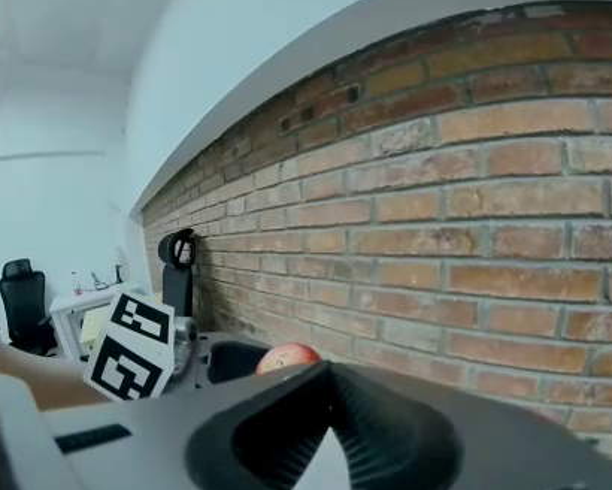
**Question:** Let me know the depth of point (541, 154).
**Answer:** About 19.1 centimetres.

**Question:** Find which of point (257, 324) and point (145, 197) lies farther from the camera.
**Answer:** Point (145, 197).

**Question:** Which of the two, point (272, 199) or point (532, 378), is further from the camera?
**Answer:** Point (272, 199).

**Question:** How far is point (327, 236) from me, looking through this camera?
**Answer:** About 46.4 centimetres.

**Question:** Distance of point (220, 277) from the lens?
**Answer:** About 85.4 centimetres.

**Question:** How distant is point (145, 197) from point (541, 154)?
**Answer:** About 181.5 centimetres.

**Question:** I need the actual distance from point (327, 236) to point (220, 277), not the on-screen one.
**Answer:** About 55.7 centimetres.

